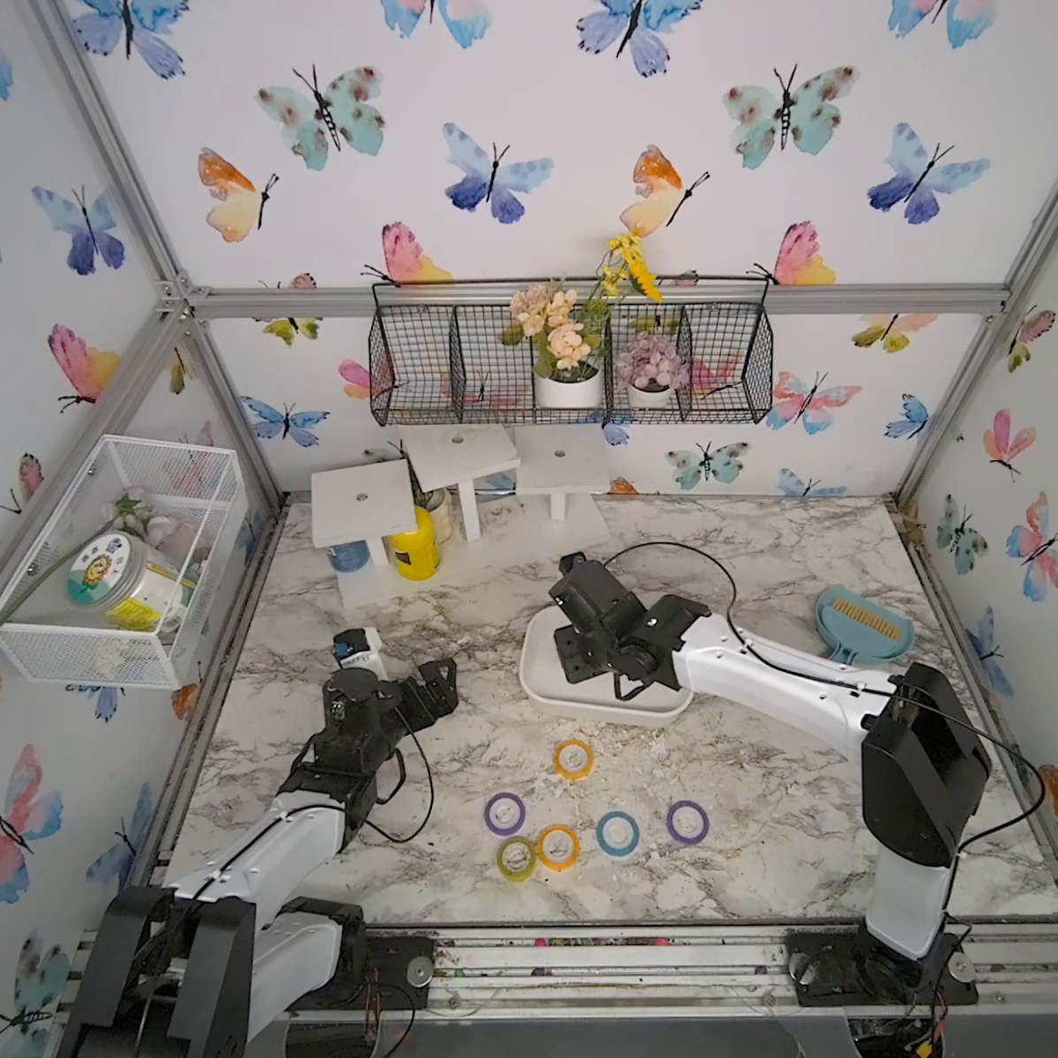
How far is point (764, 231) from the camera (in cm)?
91.4
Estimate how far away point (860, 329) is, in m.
1.02
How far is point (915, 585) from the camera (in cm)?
111.7
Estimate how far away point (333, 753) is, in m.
0.68
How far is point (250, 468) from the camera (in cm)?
118.2
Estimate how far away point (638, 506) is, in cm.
123.4
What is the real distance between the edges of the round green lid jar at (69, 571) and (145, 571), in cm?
8.4
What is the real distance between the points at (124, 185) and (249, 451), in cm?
43.1
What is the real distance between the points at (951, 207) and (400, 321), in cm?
75.8
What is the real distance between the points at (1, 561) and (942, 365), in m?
1.26
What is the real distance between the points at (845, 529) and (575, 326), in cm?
66.4
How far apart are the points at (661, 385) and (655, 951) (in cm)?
70.4
